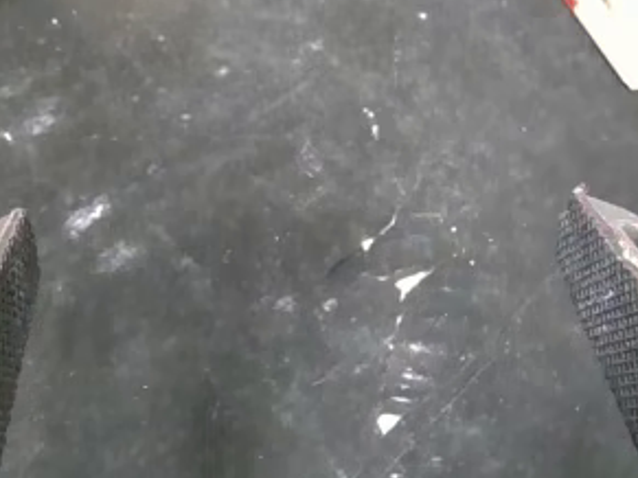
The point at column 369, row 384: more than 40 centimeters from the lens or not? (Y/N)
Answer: N
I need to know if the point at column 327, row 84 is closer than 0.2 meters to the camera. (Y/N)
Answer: N
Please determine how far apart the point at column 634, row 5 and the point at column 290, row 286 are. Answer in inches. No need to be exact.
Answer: 8 inches
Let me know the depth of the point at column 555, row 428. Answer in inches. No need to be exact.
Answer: 9 inches
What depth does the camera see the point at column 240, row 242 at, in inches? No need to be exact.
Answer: 9 inches
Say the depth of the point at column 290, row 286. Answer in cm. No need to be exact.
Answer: 23 centimeters
